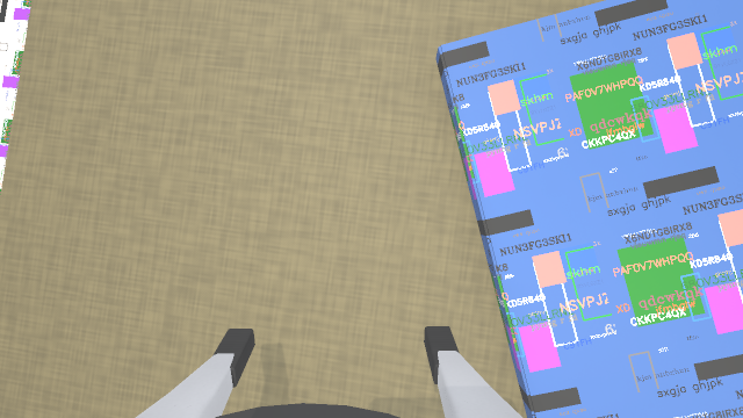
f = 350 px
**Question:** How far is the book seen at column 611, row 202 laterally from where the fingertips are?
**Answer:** 10.5 cm to the right.

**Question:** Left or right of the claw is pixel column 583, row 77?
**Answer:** Right.

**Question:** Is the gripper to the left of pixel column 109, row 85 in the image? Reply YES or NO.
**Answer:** NO.

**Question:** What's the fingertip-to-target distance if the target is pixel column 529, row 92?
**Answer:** 12.1 cm.

